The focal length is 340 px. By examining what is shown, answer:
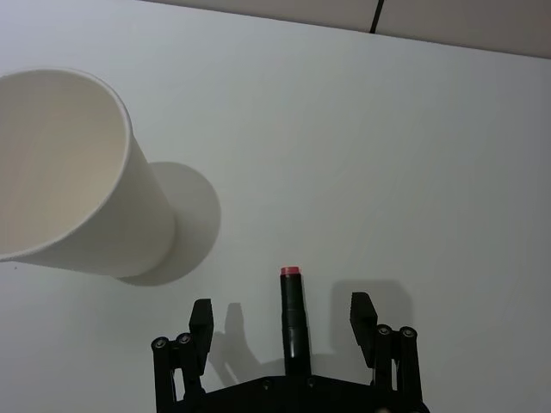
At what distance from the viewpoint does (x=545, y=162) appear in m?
0.27

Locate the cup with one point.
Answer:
[65,171]

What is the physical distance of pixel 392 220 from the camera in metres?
0.26

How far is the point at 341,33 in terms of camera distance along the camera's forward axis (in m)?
0.31

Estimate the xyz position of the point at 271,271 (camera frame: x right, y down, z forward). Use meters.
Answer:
(-0.001, 0.046, 0.241)

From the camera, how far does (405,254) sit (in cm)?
24.7

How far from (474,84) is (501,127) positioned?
4.5 centimetres

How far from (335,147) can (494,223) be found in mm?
134

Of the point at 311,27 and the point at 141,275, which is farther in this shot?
the point at 311,27

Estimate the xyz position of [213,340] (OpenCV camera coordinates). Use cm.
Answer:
(-4.0, 8.9, 22.5)

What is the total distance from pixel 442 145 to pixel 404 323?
146mm

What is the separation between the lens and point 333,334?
0.23m

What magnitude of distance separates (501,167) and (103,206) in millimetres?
287

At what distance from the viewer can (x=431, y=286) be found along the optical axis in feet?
0.79

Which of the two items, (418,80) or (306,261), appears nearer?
(306,261)

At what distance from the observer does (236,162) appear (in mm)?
269

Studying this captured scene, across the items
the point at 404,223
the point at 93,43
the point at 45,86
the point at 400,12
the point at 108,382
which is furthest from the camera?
the point at 93,43

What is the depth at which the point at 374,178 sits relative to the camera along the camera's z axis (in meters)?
0.27
